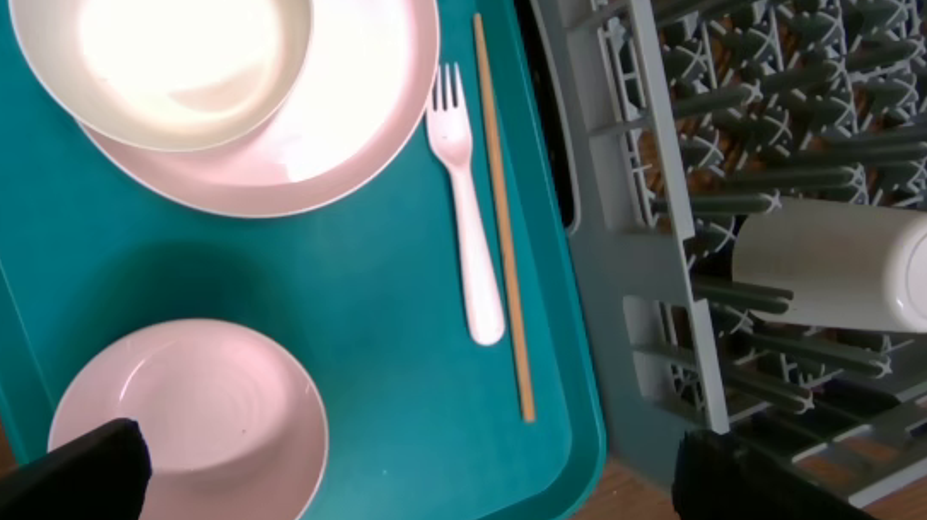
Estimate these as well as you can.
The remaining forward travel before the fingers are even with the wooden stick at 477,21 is 266 mm.
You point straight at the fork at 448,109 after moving 19 mm to the right and 8 mm up.
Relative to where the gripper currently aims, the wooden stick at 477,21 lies 36 mm to the right and 53 mm up.
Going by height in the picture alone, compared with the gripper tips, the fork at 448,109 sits higher.
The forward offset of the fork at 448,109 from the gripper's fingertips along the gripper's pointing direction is 241 mm.
